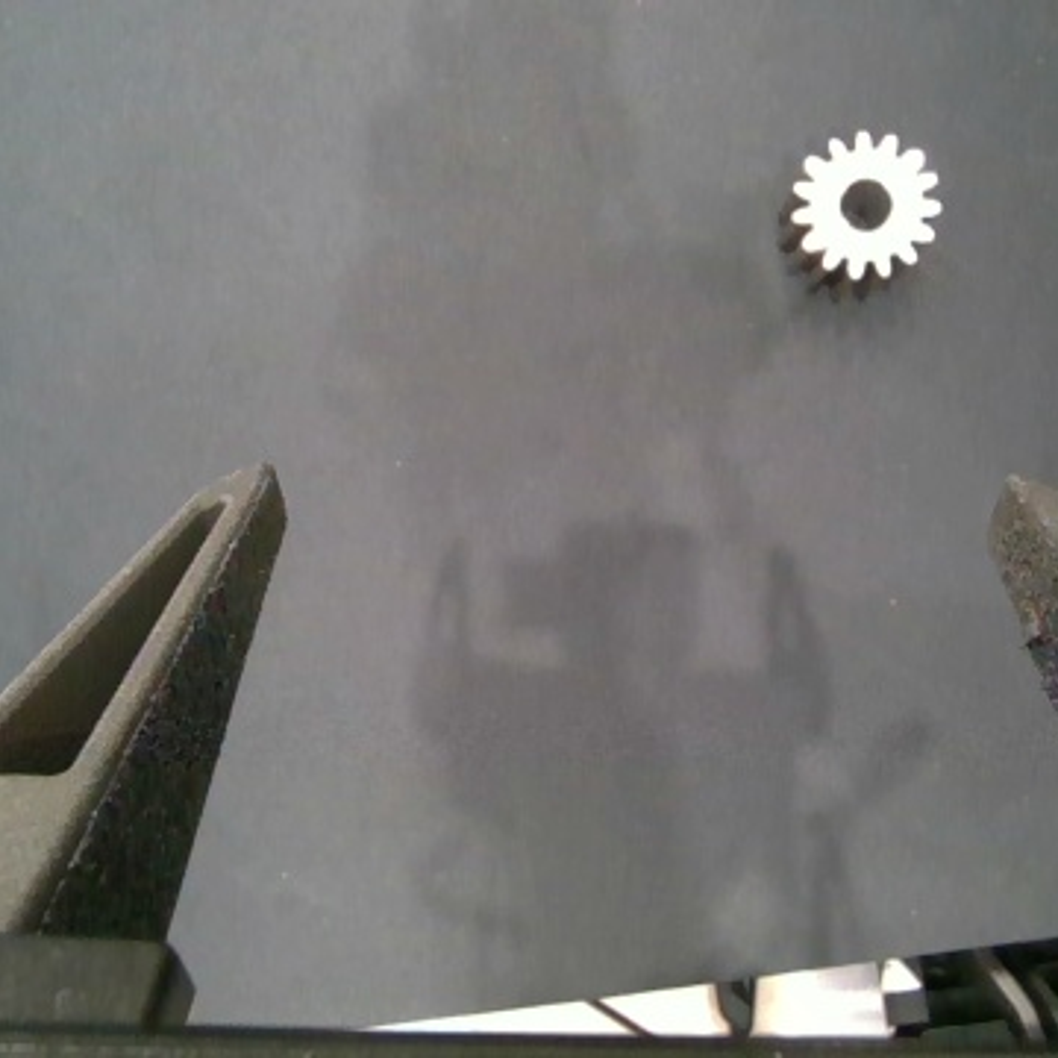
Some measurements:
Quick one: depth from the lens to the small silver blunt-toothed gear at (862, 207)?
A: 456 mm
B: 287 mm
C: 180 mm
B
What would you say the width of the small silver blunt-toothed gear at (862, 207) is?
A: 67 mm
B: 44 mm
B
